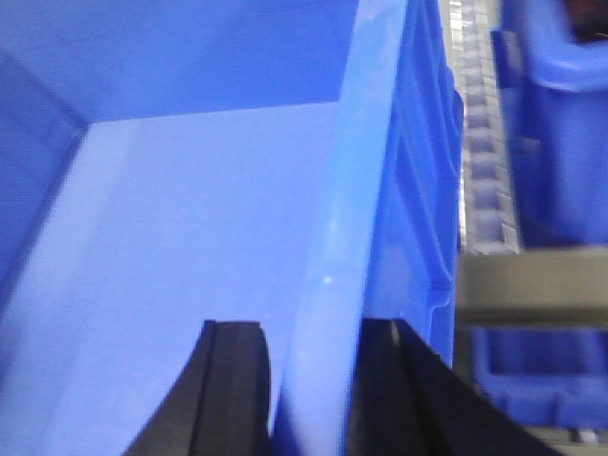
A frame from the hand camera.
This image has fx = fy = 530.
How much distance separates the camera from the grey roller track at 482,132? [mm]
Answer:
522
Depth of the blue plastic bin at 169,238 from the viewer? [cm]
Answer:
34.7
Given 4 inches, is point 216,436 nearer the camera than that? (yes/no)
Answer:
Yes.
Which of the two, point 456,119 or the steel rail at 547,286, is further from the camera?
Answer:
steel rail at 547,286
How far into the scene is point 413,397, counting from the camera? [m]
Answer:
0.089
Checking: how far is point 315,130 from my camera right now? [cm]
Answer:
37.3
